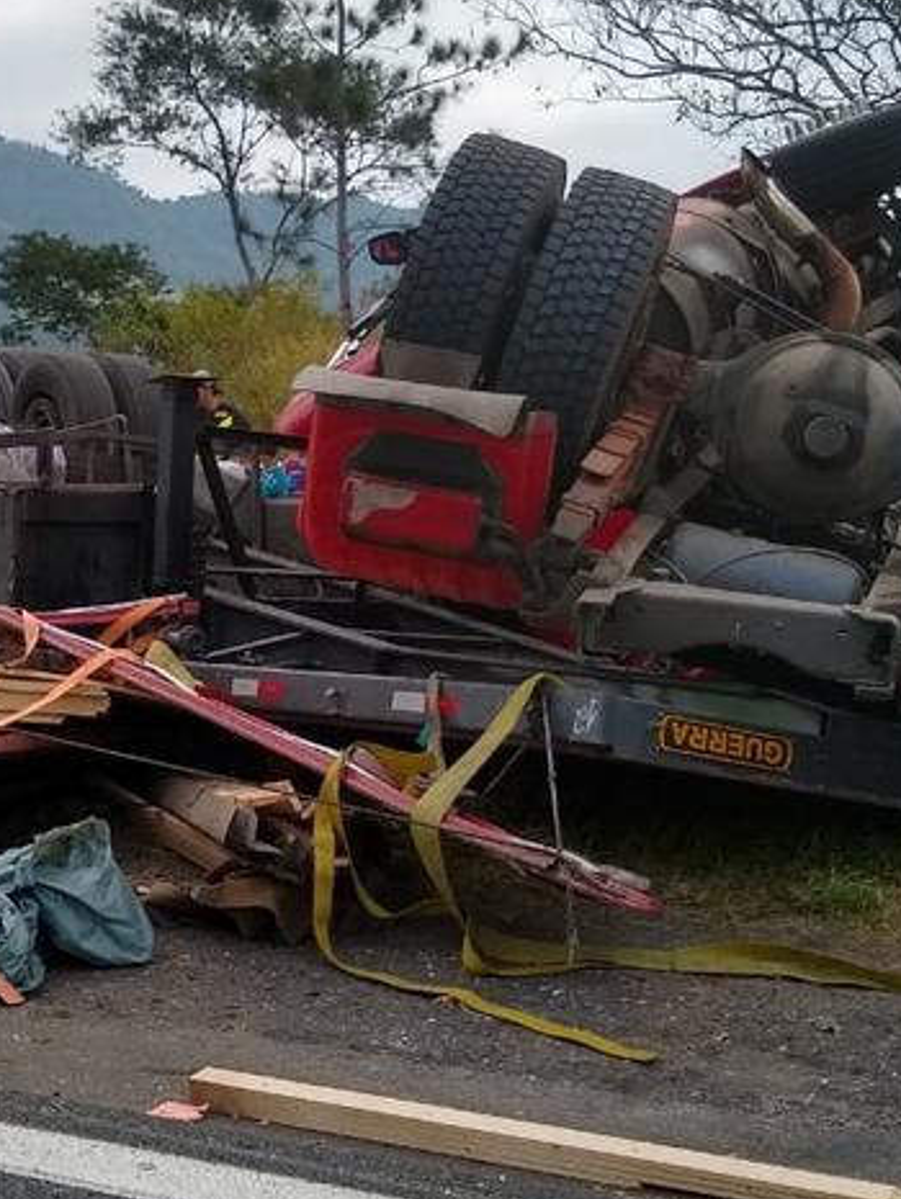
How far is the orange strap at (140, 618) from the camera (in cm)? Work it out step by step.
Opposite edges: (98, 636), (180, 608)
Physical size ≈ 24.5 cm
Apparent size = √((180 − 98)² + (636 − 608)²) = 87 px
Focal length ≈ 2040 px
Distance = focal length × physical size ÷ apparent size = 2040 × 24.5 ÷ 87 = 574.5 cm
